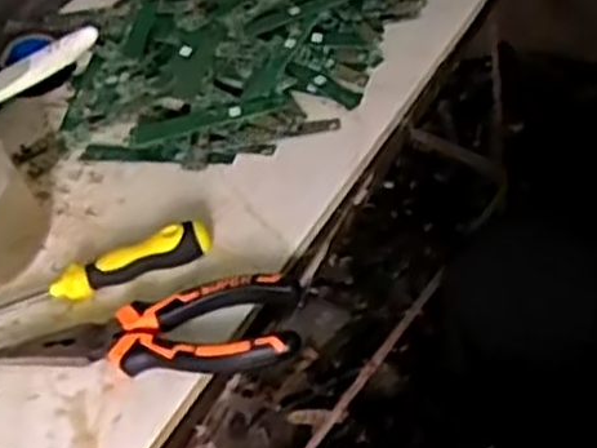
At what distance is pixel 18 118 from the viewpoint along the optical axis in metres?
0.61

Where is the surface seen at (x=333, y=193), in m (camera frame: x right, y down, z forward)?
(0.021, -0.018, 0.528)

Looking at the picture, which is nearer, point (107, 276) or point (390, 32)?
point (107, 276)

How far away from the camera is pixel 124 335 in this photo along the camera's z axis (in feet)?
1.55

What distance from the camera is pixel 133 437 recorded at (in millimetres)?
448

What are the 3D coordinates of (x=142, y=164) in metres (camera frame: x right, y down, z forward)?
(-0.092, -0.036, 0.565)

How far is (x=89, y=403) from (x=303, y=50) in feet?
0.83

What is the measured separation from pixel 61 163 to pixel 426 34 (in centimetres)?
24.4

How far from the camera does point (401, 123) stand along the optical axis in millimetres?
565

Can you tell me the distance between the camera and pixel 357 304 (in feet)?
3.19

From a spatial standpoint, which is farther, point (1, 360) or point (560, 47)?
point (560, 47)

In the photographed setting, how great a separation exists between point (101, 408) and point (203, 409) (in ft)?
0.16

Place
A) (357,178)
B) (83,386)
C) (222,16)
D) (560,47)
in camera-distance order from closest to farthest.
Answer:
(83,386), (357,178), (222,16), (560,47)

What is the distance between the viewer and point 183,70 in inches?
23.26

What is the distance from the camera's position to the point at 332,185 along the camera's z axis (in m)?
0.53

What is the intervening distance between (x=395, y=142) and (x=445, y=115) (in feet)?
1.69

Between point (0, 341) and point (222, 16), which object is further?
point (222, 16)

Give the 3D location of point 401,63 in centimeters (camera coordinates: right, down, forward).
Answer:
(6.7, -10.4, 58.0)

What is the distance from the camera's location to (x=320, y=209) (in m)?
0.52

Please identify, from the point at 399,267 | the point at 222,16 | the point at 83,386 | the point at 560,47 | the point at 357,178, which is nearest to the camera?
the point at 83,386

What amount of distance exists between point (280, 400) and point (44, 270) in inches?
17.87

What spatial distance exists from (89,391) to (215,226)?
11.3cm

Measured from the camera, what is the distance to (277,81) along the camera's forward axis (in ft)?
1.89
